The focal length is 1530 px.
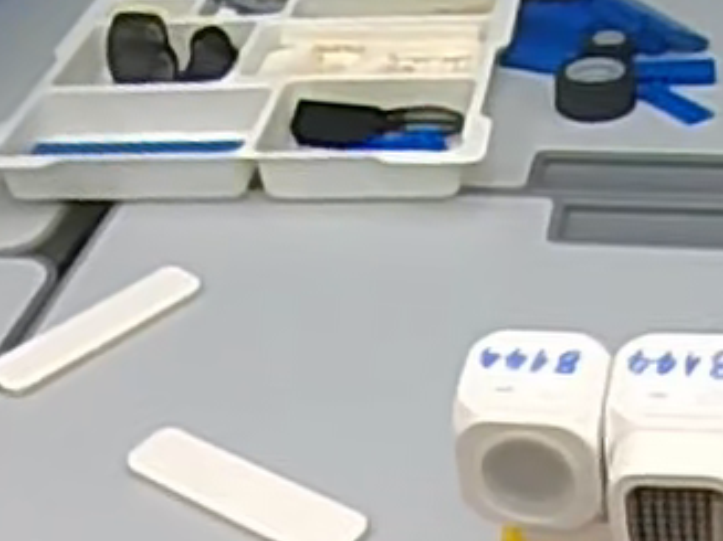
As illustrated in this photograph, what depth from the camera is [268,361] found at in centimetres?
65.9

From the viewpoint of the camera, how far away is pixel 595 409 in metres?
0.31

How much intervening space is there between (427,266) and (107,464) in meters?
0.19

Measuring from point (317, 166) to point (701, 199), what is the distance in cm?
18.9

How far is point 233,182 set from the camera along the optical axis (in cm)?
78.1

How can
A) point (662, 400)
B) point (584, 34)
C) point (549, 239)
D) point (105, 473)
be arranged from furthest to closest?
point (584, 34)
point (549, 239)
point (105, 473)
point (662, 400)

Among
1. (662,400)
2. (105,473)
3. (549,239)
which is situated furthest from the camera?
(549,239)

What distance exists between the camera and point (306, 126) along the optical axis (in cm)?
81.5

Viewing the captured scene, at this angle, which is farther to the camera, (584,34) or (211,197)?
(584,34)

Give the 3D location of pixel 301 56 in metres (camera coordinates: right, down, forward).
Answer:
(-0.035, -0.124, 0.880)

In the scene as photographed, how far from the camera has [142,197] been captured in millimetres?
784

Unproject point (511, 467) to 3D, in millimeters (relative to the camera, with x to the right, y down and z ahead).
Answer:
(31, 40, 316)

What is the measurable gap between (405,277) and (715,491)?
42.3 centimetres

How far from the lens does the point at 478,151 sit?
749 mm

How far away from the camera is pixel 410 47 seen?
34.35 inches

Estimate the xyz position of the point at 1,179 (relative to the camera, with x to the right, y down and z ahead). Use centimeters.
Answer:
(-19.5, -4.9, 81.6)

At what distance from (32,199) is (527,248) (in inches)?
10.56

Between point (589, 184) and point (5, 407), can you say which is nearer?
point (5, 407)

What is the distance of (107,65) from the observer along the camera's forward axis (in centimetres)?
88.5

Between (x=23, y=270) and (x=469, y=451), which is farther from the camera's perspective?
(x=23, y=270)

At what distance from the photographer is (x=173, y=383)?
0.65m

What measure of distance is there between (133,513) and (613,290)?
238 mm

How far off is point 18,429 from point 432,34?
36.8 cm
